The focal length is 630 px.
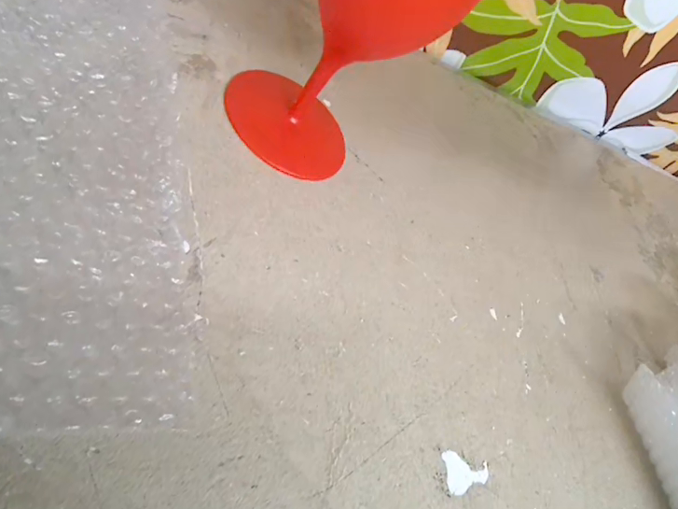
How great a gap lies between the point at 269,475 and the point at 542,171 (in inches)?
14.71

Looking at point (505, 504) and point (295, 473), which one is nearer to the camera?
point (295, 473)

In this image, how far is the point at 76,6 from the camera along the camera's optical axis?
13.28 inches

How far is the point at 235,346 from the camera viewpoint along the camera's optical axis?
0.923ft

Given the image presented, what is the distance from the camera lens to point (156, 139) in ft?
1.045

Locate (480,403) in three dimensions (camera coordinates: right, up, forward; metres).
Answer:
(0.080, -0.077, 0.338)

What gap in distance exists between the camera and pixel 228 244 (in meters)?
0.309

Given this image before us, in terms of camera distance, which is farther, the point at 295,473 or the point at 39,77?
the point at 39,77

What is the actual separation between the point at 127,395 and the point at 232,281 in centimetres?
7.0

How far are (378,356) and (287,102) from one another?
0.156 m

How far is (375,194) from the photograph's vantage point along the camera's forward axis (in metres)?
0.388

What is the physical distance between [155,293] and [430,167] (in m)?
0.225

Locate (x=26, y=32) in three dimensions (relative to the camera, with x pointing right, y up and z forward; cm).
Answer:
(-13.5, 9.3, 31.4)

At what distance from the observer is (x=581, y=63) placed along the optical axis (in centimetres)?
60.5

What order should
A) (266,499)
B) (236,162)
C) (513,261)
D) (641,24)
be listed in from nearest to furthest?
1. (266,499)
2. (236,162)
3. (513,261)
4. (641,24)

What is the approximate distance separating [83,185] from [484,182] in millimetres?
281

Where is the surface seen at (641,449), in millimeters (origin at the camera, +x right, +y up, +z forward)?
(205, -124, 393)

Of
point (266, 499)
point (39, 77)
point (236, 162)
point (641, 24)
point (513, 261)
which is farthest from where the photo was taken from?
point (641, 24)

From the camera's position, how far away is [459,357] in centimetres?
34.9

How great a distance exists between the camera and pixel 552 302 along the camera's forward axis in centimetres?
43.0

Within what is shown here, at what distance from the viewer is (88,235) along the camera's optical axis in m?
0.273

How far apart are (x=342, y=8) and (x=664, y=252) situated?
0.448 meters
